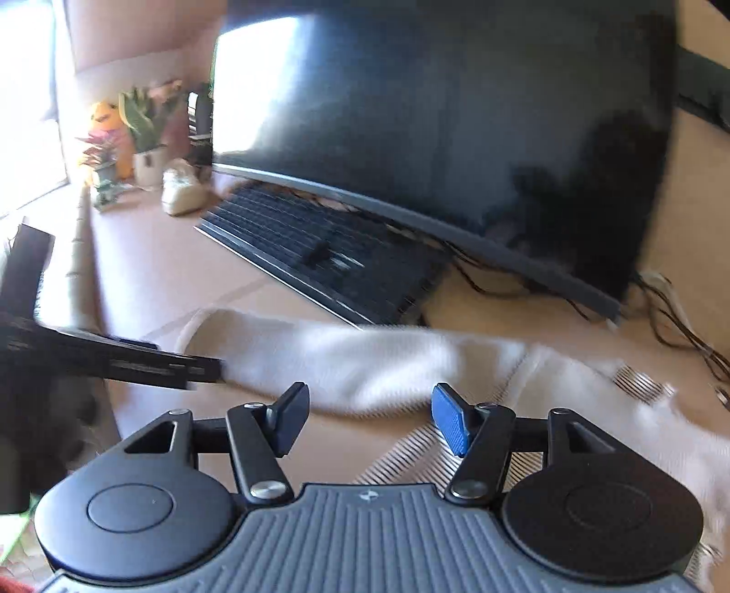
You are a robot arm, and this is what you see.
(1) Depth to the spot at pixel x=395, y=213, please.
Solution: 360 millimetres
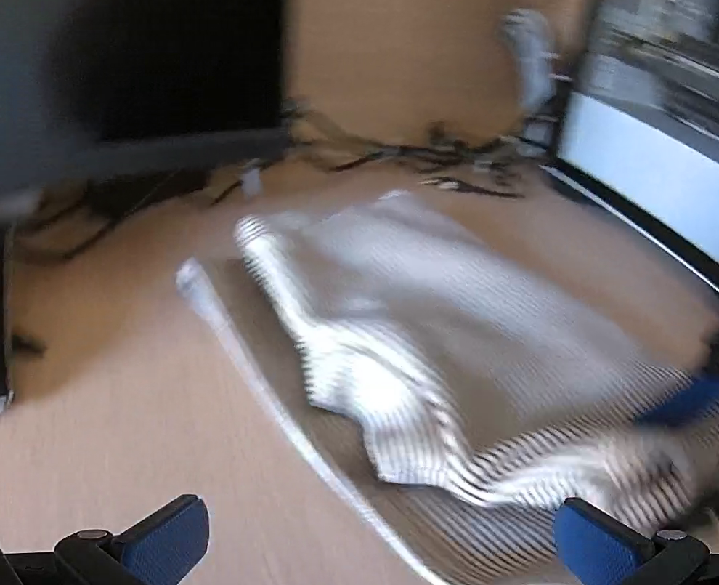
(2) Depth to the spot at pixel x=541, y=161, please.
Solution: 630 millimetres
